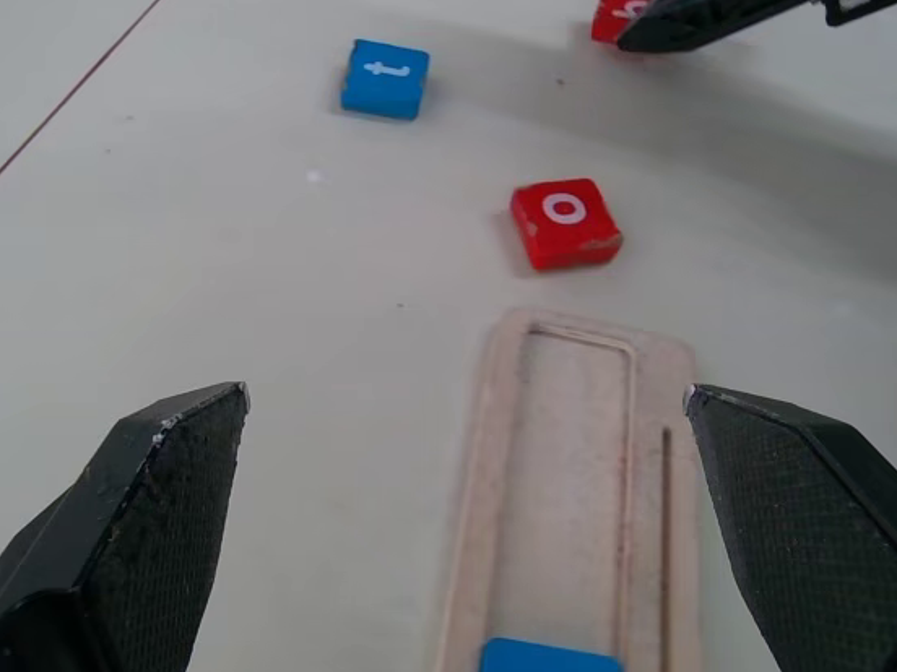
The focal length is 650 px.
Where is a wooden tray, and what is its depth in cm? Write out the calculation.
Pixel: (577, 542)
Endpoints: (460, 528), (696, 528)
Apparent size = 696 - 460 = 236 px
Physical size ≈ 6.1 cm
Distance from the camera = focal length × physical size / apparent size = 650 × 6.1 / 236 = 16.8 cm
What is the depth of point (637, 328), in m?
0.199
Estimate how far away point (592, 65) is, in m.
0.264
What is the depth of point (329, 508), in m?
0.163
